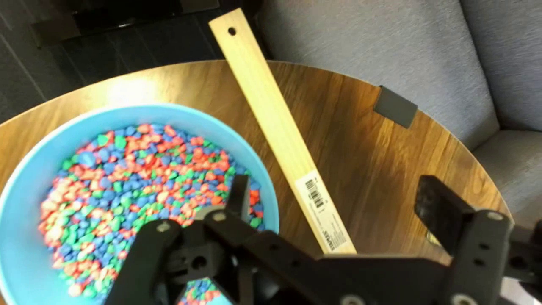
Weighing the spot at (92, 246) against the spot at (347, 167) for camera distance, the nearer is the spot at (92, 246).
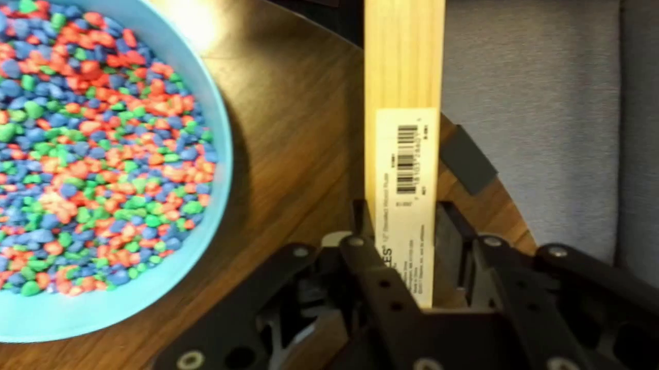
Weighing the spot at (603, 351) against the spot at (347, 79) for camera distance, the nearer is the spot at (603, 351).
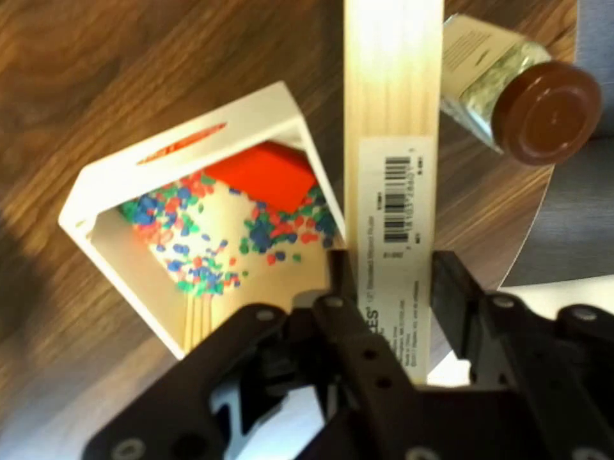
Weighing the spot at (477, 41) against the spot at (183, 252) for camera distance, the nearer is the spot at (477, 41).
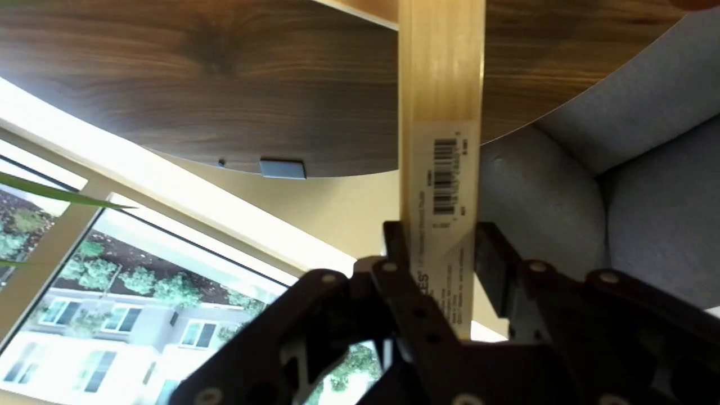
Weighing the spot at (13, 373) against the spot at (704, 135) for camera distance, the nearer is the spot at (13, 373).
